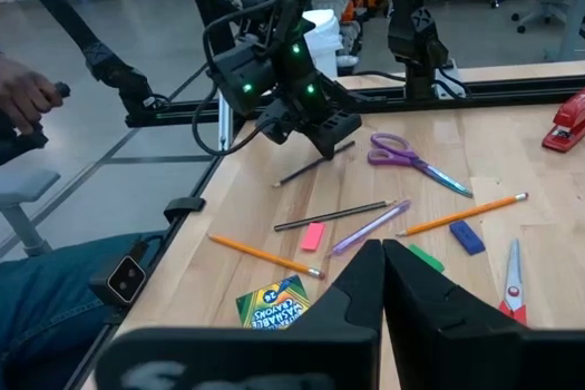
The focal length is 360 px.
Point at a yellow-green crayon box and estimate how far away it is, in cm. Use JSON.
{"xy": [272, 305], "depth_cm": 37.5}
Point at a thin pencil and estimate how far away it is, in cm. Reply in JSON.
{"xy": [217, 239], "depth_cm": 48.9}
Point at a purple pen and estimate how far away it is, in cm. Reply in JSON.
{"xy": [403, 205], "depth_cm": 49.3}
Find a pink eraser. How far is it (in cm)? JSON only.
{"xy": [314, 232], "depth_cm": 47.6}
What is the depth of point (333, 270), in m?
0.432
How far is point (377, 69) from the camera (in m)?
2.769
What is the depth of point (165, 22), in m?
4.483
